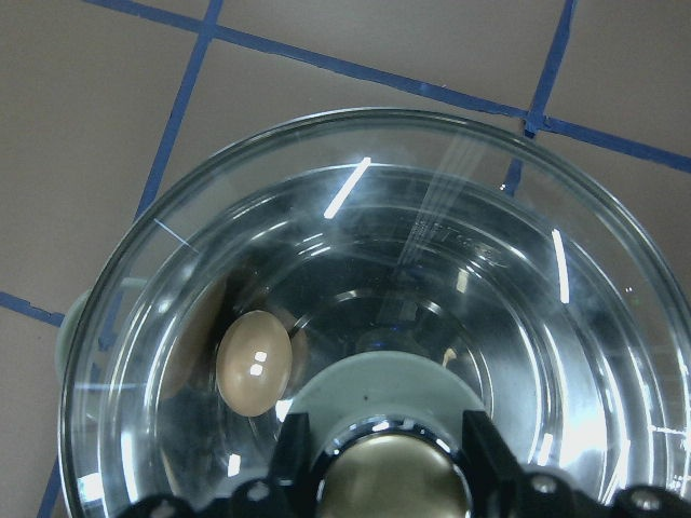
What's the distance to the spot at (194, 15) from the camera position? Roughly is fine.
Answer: 37 cm
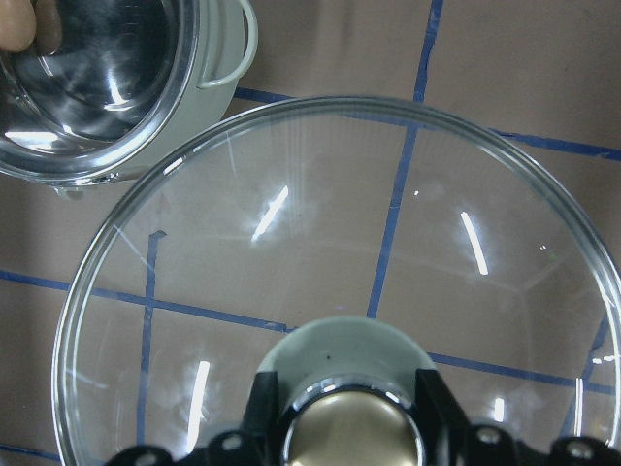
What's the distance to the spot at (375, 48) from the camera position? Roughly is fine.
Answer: 41 cm
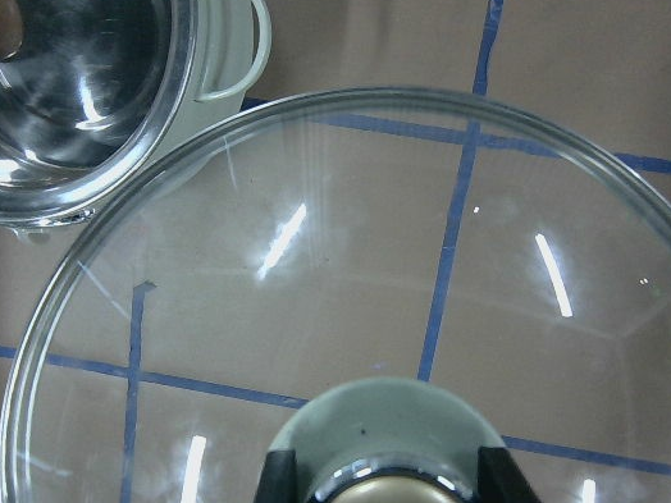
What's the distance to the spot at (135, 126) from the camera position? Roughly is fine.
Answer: 41 cm
